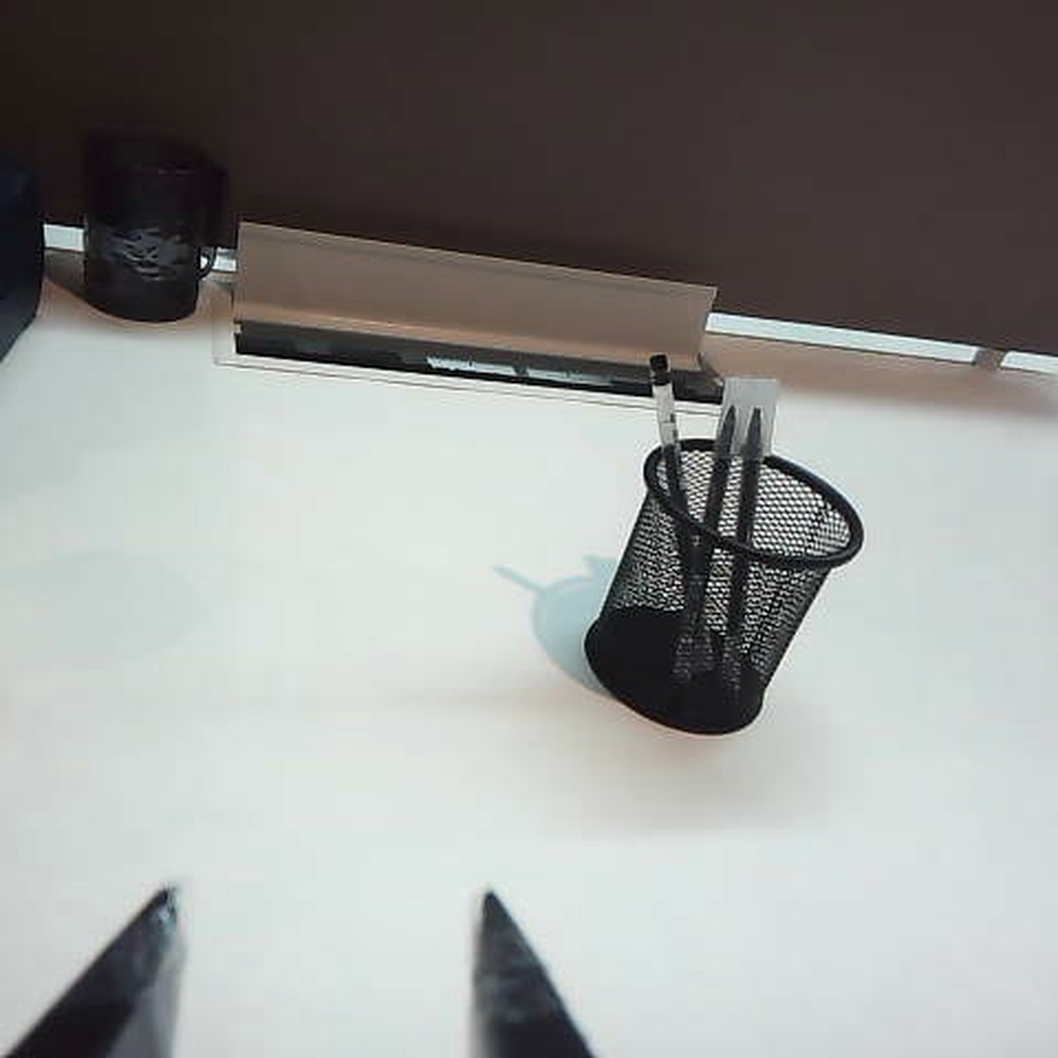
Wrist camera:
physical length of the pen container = 126 mm.
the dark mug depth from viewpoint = 617 mm.
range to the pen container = 401 mm.
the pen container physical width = 74 mm.
